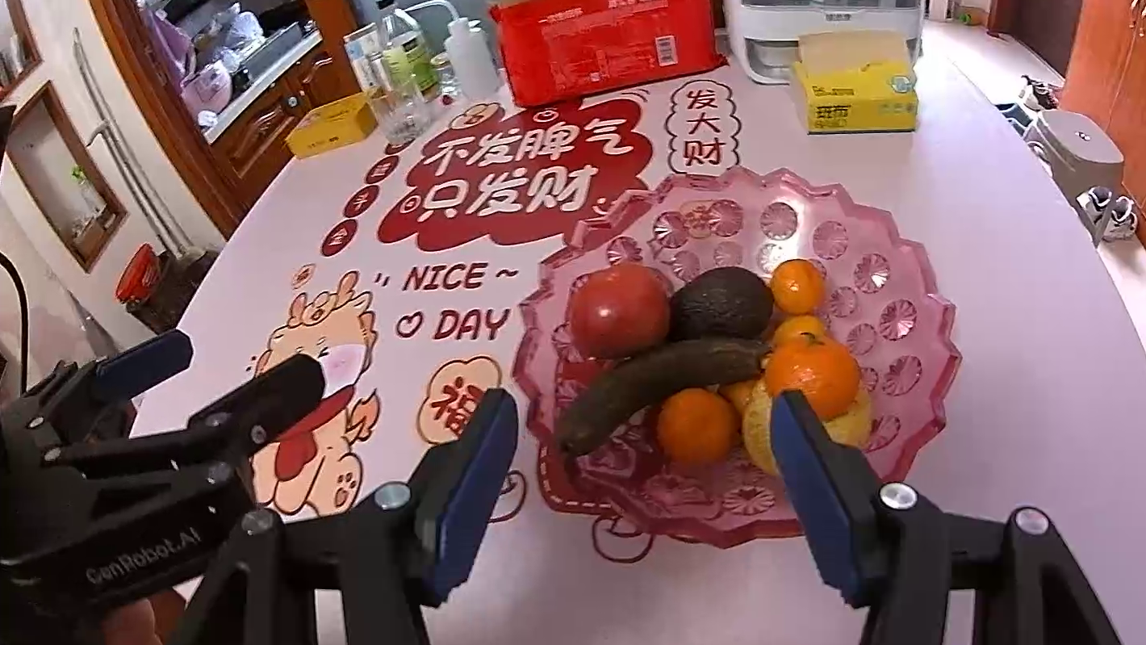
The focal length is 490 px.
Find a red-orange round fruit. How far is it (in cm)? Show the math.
Position in the image: (621, 304)
Edge pixels: (570, 328), (668, 295)
Size in the image = √((668 - 570)² + (328 - 295)²) = 103 px
True size ≈ 6.5 cm
Depth = focal length × true size / size in the image = 490 × 6.5 / 103 = 30.9 cm
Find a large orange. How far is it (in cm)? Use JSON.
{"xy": [818, 366], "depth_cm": 20.6}
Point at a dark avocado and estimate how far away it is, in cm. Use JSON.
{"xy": [729, 300], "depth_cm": 31.8}
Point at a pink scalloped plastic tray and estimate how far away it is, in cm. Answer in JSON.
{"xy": [692, 224], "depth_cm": 38.3}
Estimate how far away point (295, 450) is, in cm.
33.7
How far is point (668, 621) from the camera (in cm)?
23.3
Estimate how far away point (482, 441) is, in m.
0.098
